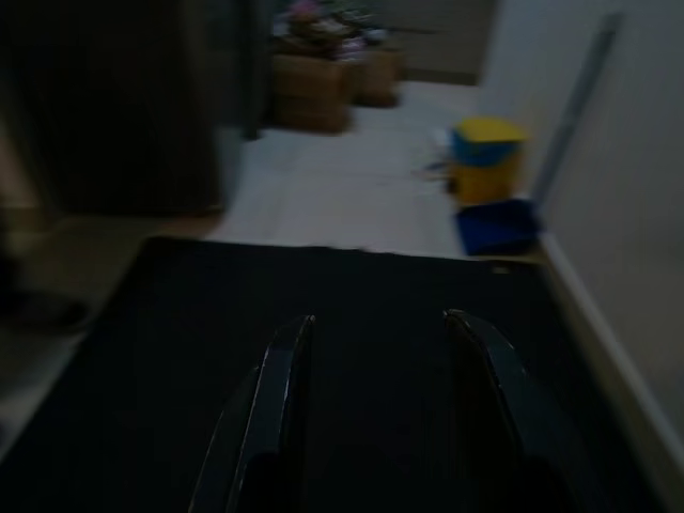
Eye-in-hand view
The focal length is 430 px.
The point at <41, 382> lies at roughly 0.933m from the camera.
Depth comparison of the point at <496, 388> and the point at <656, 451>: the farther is the point at <656, 451>.
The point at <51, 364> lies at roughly 0.964m from the camera.
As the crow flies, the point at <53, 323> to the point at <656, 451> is 1.298m.
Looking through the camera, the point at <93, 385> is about 0.919m away.
